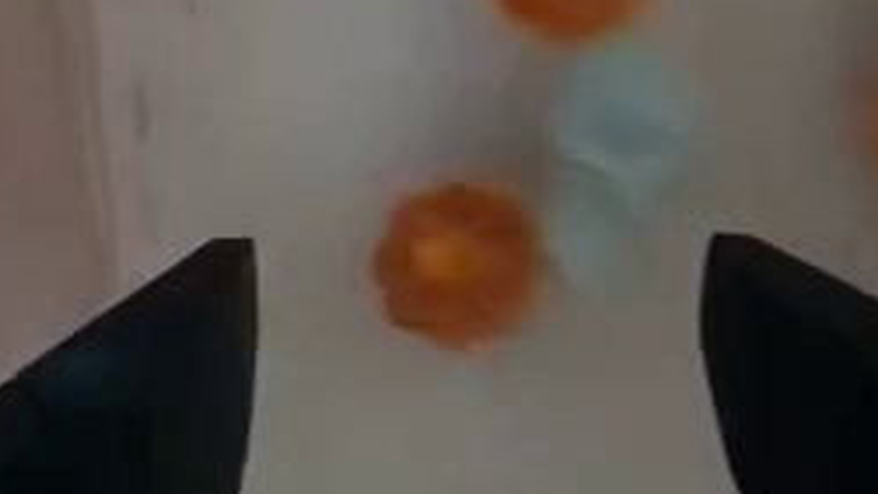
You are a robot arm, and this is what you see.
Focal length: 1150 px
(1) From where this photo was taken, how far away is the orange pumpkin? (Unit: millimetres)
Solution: 166 mm
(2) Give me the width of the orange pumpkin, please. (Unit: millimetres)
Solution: 24 mm
